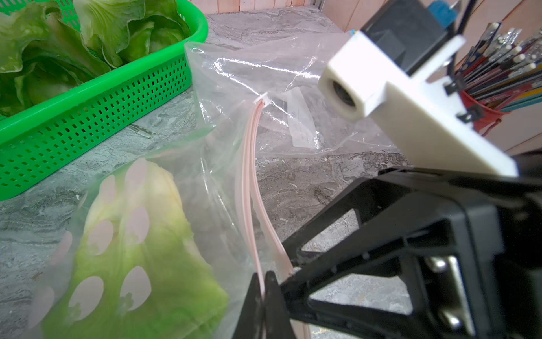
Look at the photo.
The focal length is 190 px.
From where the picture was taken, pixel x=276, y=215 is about 26.2 cm away.
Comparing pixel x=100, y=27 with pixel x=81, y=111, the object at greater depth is pixel x=100, y=27.
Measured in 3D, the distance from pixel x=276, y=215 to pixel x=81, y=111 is 24.9 cm.
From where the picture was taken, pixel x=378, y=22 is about 7.9 cm away.
